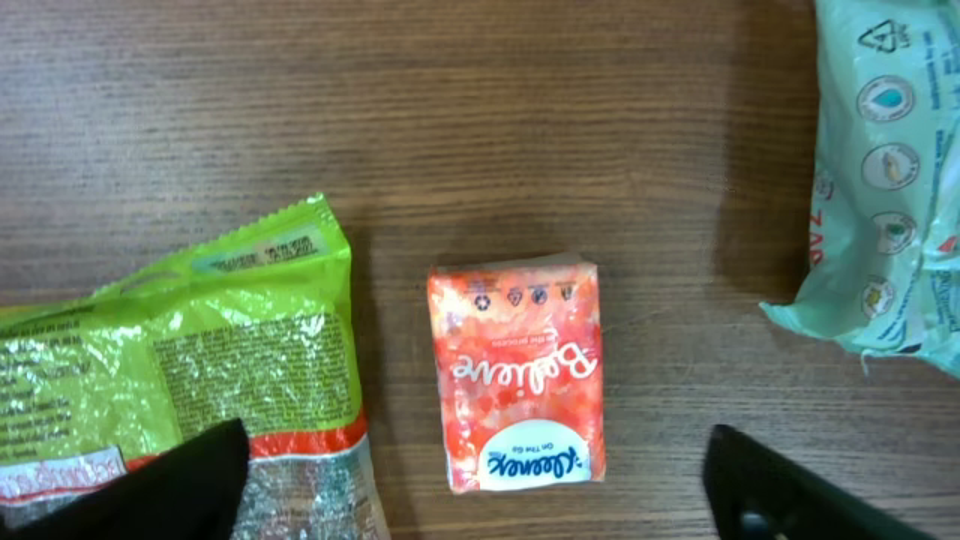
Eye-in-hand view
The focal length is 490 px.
> Imagine looking back at the camera from the far side of the scene. Would the pale teal-and-white wrapper be on your left or right compared to the small packet at (x=515, y=309)?
left
> A person facing toward the camera: which side of the pale teal-and-white wrapper is the small packet at (x=515, y=309) on for them, left or right?
right
